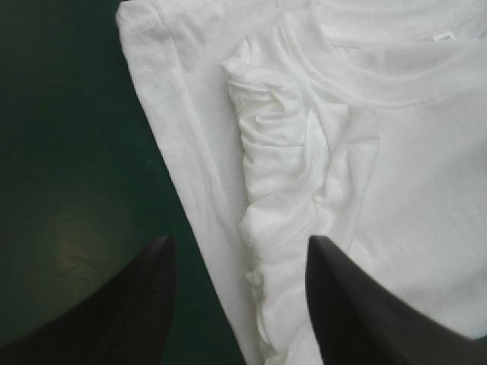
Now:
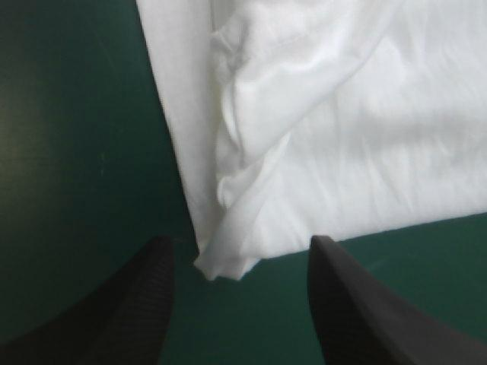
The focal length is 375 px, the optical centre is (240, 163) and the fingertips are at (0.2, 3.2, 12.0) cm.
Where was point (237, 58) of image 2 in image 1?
[261, 292]
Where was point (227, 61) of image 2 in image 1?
[256, 292]
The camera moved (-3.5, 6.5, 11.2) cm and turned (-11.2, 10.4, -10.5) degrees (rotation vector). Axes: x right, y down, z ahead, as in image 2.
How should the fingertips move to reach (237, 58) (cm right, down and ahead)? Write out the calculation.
Same point in image 1: (261, 292)
Lens distortion: small
Corrected for the turn = (261, 292) rotated by (11.2, -10.4, 10.5) degrees = (177, 211)
Parallax in y = 211 - 58 = 153 px
Pixels from centre = 211 - 163 = 48 px
Depth = (focal length * move down - pixels from centre * move ahead) / parallax = (375 * 6.5 - 48 * 11.2) / 153 = (2437.5 - 537.6) / 153 = 1899.9 / 153 = 12.4 cm
Right of the camera = (x - centre x) * depth / focal length = (237 - 240) * 12.4 / 375 = -0.1 cm
Down from the camera = (y - centre y) * depth / focal length = (58 - 163) * 12.4 / 375 = -3.5 cm
Offset = (right, down, depth) - fingertips = (-0.1, -3.5, 12.4) - (0.2, 3.2, 12.0) = (-0.3, -6.7, 0.4) cm
Between the fingers? no
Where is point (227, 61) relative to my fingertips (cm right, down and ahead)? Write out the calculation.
Same point in image 1: (256, 292)
Lens distortion: small
Corrected for the turn = (256, 292) rotated by (11.2, -10.4, 10.5) degrees = (172, 210)
Parallax in y = 210 - 61 = 149 px
Pixels from centre = 210 - 163 = 47 px
Depth = (focal length * move down - pixels from centre * move ahead) / parallax = (375 * 6.5 - 47 * 11.2) / 149 = (2437.5 - 526.4) / 149 = 1911.1 / 149 = 12.8 cm
Right of the camera = (x - centre x) * depth / focal length = (227 - 240) * 12.8 / 375 = -0.4 cm
Down from the camera = (y - centre y) * depth / focal length = (61 - 163) * 12.8 / 375 = -3.5 cm
Offset = (right, down, depth) - fingertips = (-0.4, -3.5, 12.8) - (0.2, 3.2, 12.0) = (-0.6, -6.7, 0.8) cm
Between the fingers? no
